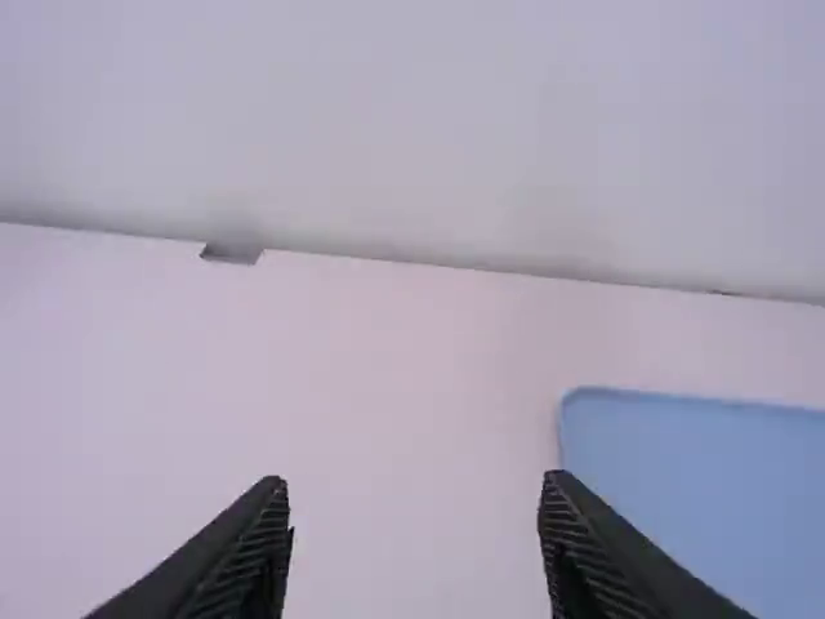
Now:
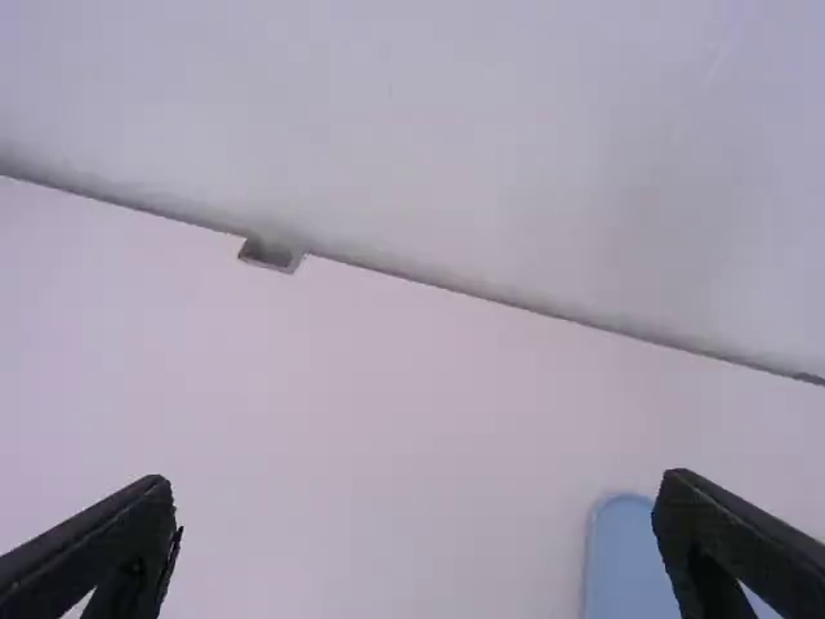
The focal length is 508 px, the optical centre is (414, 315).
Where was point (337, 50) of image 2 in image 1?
[278, 41]
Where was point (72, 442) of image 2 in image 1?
[47, 419]
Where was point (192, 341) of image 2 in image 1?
[163, 324]
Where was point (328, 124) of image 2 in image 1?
[275, 113]
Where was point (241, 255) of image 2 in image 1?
[204, 255]
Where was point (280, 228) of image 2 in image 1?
[238, 231]
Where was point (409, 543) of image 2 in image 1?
[395, 458]
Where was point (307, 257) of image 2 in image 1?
[265, 252]
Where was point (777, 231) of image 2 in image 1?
[658, 150]
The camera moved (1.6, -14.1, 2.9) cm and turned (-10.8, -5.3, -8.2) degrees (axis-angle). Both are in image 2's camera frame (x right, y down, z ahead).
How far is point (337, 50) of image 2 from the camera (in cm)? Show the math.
Match in image 1: (278, 41)
Lens distortion: small
Without the rotation = (278, 41) rotated by (10.8, 5.3, 8.2) degrees = (364, -108)
Shift in y = -108 − 50 = -158 px
Pixels from centre = -108 − 315 = -423 px
Depth = (focal length × move down − pixels from centre × move ahead) ÷ shift = (508 × (-14.1) − (-423) × 2.9) ÷ (-158) = (-7162.8 − (-1226.7)) ÷ (-158) = -5936.1 ÷ (-158) = 37.6 cm
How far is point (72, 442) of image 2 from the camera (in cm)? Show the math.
Match in image 1: (47, 419)
Lens distortion: small
Without the rotation = (47, 419) rotated by (10.8, 5.3, 8.2) degrees = (114, 273)
Shift in y = 273 − 442 = -169 px
Pixels from centre = 273 − 315 = -42 px
Depth = (focal length × move down − pixels from centre × move ahead) ÷ shift = (508 × (-14.1) − (-42) × 2.9) ÷ (-169) = (-7162.8 − (-121.8)) ÷ (-169) = -7041 ÷ (-169) = 41.7 cm
